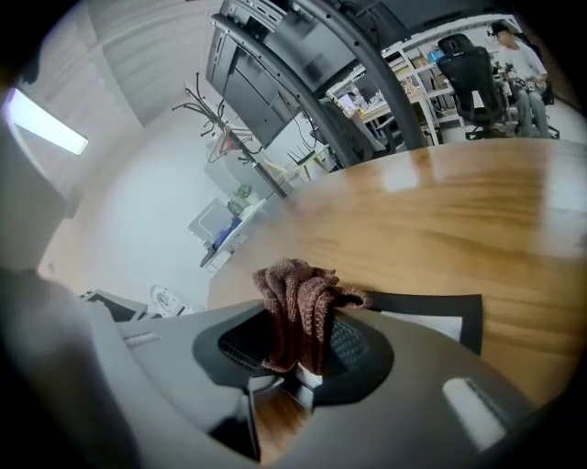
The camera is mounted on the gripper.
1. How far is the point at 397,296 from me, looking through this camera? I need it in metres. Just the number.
0.10
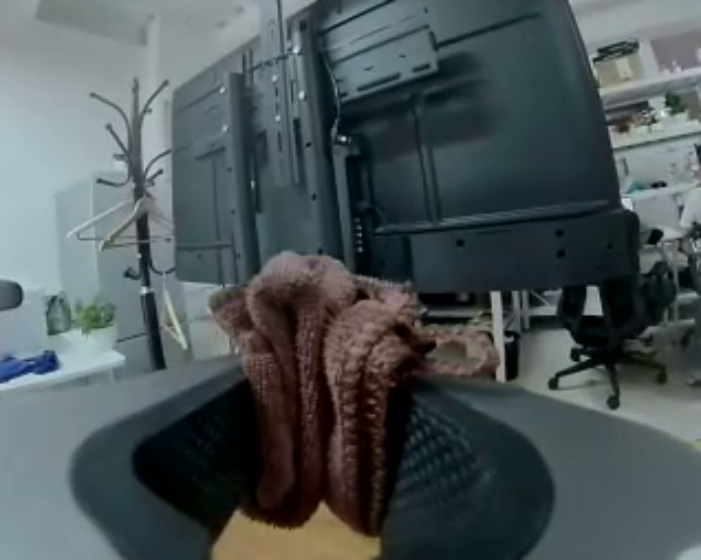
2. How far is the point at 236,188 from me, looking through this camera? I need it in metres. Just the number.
0.63
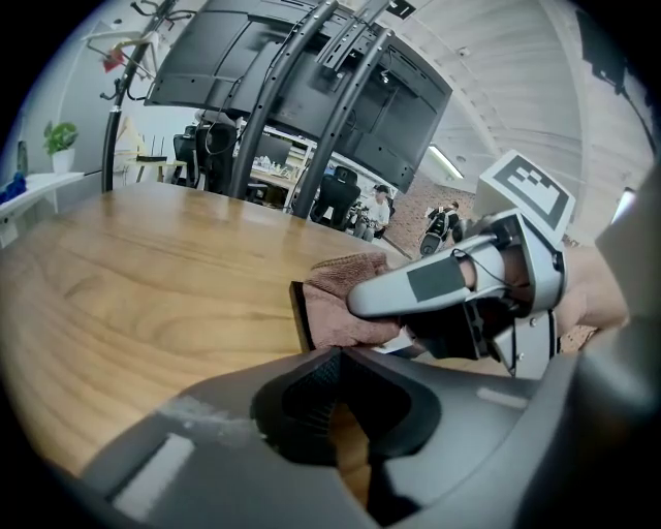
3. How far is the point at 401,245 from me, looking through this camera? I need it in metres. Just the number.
4.51
